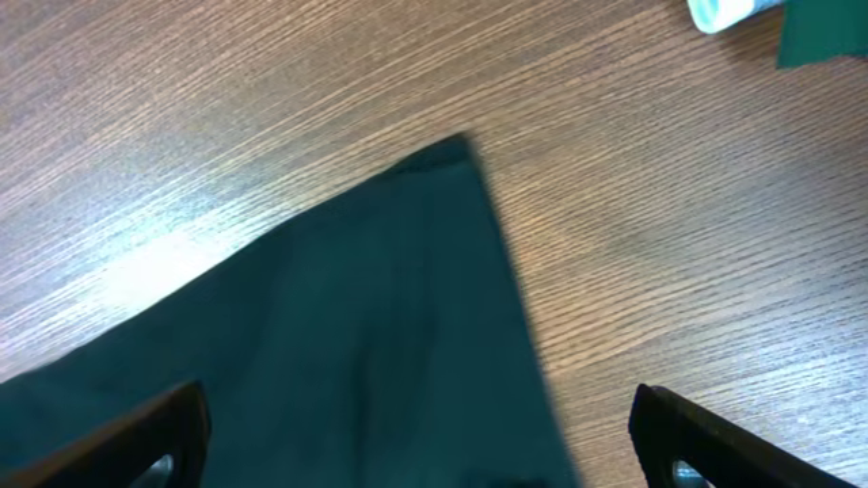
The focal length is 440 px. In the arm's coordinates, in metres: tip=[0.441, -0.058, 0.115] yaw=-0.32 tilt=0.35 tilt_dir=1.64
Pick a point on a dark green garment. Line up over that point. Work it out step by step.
Dark green garment: at (347, 334)
Where the gripper would land: (464, 286)
Gap right in the picture ≈ -0.061 m
Gap up in the picture ≈ -0.028 m
Picture right, in the arm's axes = (cos(yaw), sin(yaw)) = (cos(-0.32), sin(-0.32)) = (0.949, -0.315)
Picture up, in the arm's axes = (-sin(yaw), cos(yaw)) = (0.315, 0.949)
Move = gap right × picture right + gap up × picture up = -0.061 × (0.949, -0.315) + (-0.028) × (0.315, 0.949) = (-0.067, -0.007) m
Target = tip + move = (0.441, -0.058) + (-0.067, -0.007) = (0.374, -0.065) m
Length of the move = √((-0.067)² + (-0.007)²) = 0.067 m
Already lined up (within 0.02 m)? 0.067 ≥ 0.02, so no
